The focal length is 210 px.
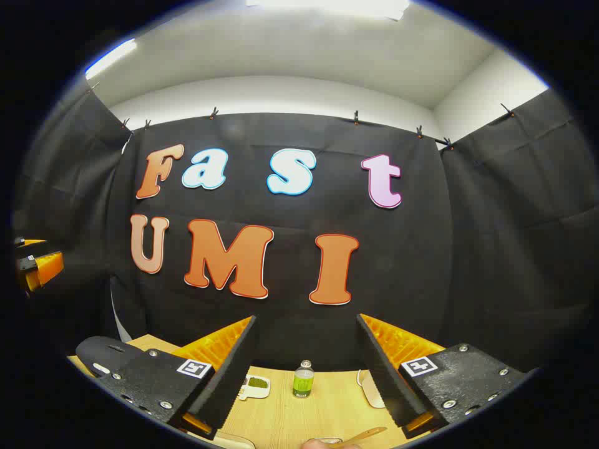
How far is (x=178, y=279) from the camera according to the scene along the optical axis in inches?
27.27

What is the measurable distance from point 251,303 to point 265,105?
155.8 centimetres

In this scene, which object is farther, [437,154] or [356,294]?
[437,154]

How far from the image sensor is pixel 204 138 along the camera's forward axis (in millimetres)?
822

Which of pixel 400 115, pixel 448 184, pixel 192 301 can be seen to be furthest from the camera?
pixel 400 115

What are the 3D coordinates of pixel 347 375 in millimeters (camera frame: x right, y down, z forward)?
(187, 686, 562)

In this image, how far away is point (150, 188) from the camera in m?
0.762

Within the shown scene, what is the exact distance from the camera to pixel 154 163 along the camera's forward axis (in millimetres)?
791

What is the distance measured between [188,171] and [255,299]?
68.6cm

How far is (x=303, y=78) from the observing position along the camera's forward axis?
1.457 metres

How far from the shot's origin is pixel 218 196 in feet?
2.502

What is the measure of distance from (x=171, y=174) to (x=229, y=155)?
0.307 metres

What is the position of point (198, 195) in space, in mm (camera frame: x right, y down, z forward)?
(-424, -140, 759)

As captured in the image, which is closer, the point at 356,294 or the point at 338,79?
the point at 356,294

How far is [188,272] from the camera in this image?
0.699 meters

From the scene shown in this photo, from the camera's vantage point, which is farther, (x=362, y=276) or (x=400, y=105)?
(x=400, y=105)

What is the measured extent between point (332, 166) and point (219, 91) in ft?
4.963

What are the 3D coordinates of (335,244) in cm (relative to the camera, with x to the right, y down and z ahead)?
(13.3, 8.5, 72.8)

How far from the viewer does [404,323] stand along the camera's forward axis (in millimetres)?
654

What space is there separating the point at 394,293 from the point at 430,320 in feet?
0.879

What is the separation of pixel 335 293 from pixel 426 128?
6.153 feet

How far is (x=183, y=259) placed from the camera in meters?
0.707

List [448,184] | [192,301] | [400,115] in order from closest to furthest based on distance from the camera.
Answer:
[192,301], [448,184], [400,115]
